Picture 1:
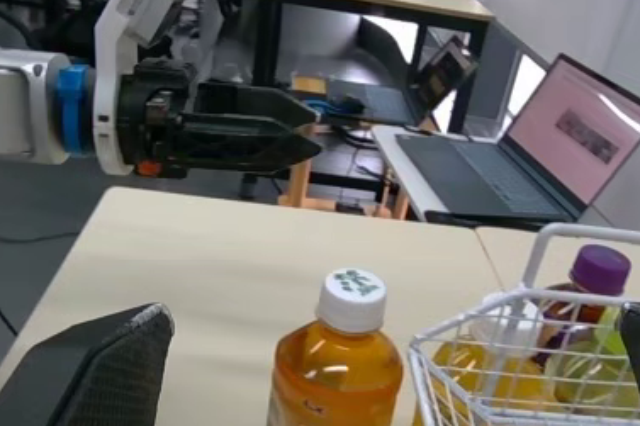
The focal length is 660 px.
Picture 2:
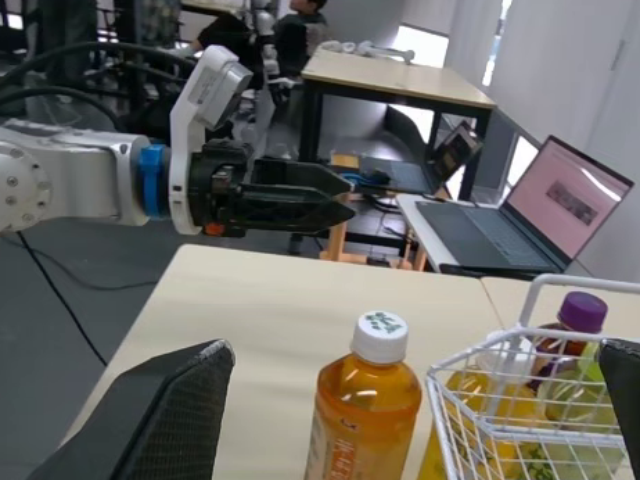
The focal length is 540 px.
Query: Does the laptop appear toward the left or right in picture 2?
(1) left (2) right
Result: (2)
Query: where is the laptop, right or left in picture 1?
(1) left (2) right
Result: (2)
